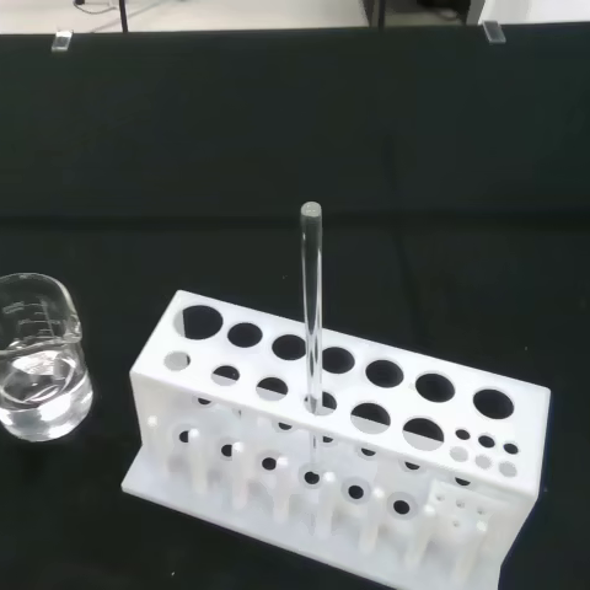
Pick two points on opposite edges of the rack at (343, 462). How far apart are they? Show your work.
Real size ≈ 22.5 cm
Edge pixels: (135, 397), (533, 504)
Apparent size = √((533 - 135)² + (504 - 397)²) = 412 px
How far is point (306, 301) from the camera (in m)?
0.324
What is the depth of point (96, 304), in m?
0.591
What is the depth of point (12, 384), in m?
0.463
